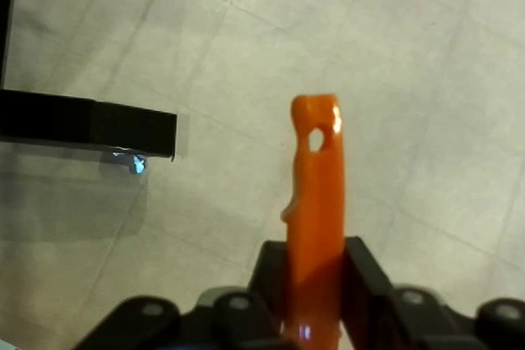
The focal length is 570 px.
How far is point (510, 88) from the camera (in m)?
1.209
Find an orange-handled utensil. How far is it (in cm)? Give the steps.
Location: (317, 186)
Edges: (287, 243), (345, 243)
Size in pixels = 345 - 287 = 58 px
True size ~ 1.7 cm
Distance = focal length * true size / size in pixels = 570 * 1.7 / 58 = 16.7 cm
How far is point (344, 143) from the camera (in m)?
1.111
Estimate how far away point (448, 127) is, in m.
1.161
